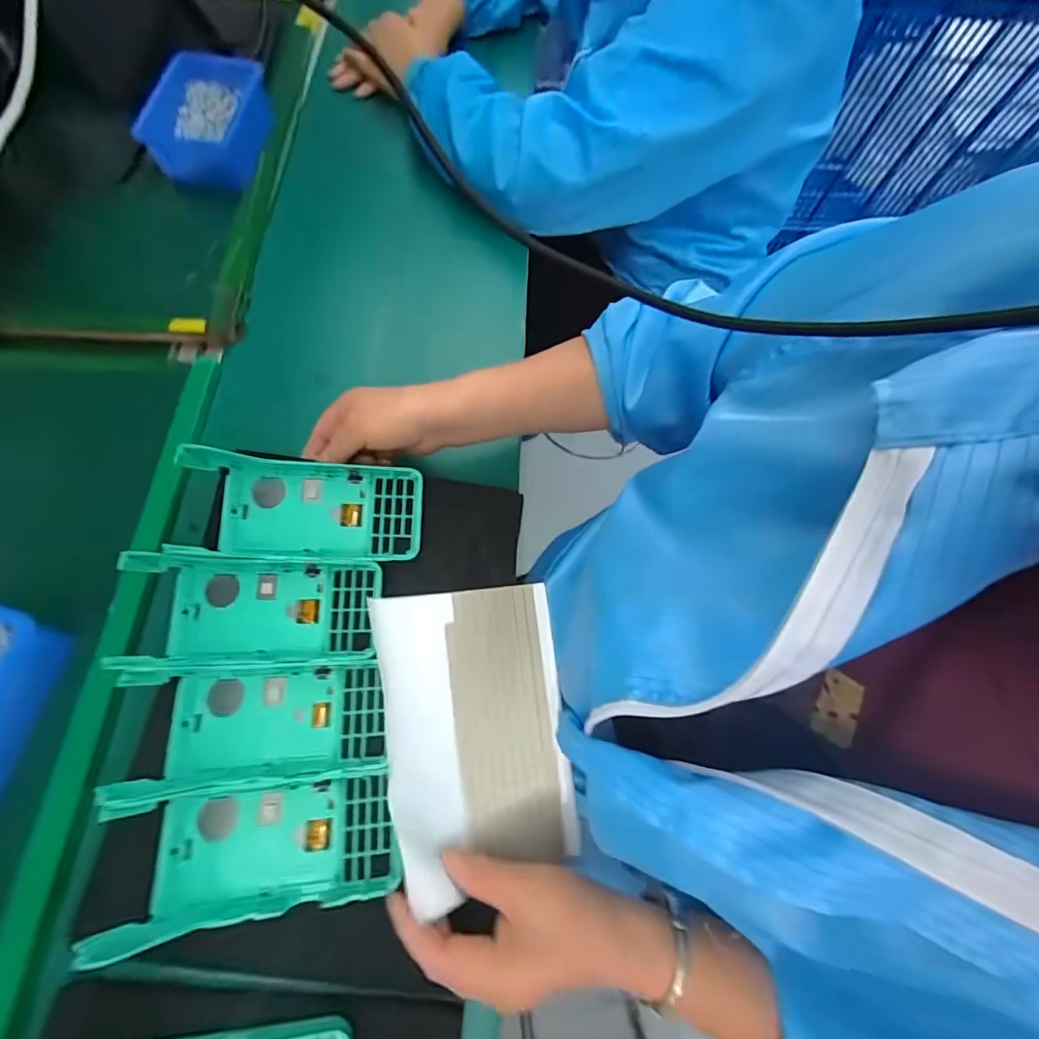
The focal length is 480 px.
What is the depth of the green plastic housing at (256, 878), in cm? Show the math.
Endpoints: (72, 949), (400, 864)
Actual size ≈ 21.3 cm
Size in pixels = √((400 − 72)² + (949 − 864)²) = 339 px
Depth = focal length × actual size / size in pixels = 480 × 21.3 / 339 = 30.2 cm
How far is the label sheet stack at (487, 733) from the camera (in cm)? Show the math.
Endpoints: (393, 598), (438, 921)
Actual size ≈ 23.8 cm
Size in pixels = √((438 − 393)² + (921 − 598)²) = 326 px
Depth = focal length × actual size / size in pixels = 480 × 23.8 / 326 = 35.0 cm
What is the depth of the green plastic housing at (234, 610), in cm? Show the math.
Endpoints: (118, 570), (381, 592)
Actual size ≈ 19.0 cm
Size in pixels = √((381 − 118)² + (592 − 570)²) = 264 px
Depth = focal length × actual size / size in pixels = 480 × 19.0 / 264 = 34.5 cm
